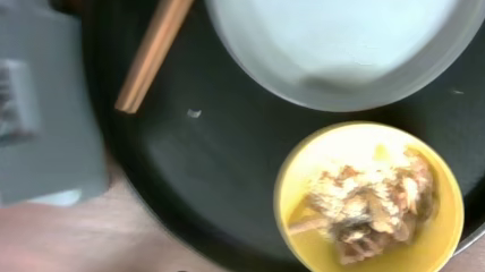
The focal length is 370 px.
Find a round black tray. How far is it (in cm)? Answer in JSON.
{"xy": [163, 181], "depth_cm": 34.8}
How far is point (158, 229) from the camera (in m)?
0.370
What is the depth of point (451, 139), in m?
0.264
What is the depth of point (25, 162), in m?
0.292
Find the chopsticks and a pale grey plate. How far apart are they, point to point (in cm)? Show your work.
Chopsticks: pixel (163, 28), depth: about 30.3 cm
Pale grey plate: pixel (356, 23), depth: about 26.3 cm
Difference across the image: about 15.3 cm
Depth difference = 30.3 - 26.3 = 4.0 cm
Distance = sqrt(difference across the image^2 + depth difference^2) = sqrt(15.3^2 + 4.0^2) = 15.8 cm
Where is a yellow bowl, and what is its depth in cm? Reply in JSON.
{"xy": [434, 243], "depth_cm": 25.5}
